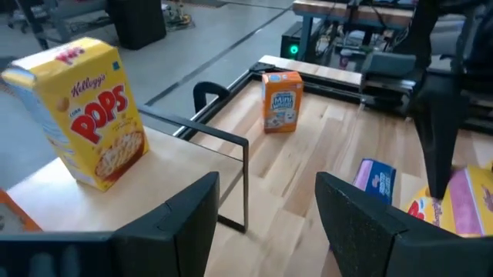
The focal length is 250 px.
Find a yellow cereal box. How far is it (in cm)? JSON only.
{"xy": [67, 81], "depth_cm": 18.6}
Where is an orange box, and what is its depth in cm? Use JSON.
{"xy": [16, 221], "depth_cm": 18.6}
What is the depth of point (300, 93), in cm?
49.9
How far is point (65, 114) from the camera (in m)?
0.19
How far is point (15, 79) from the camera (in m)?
0.17
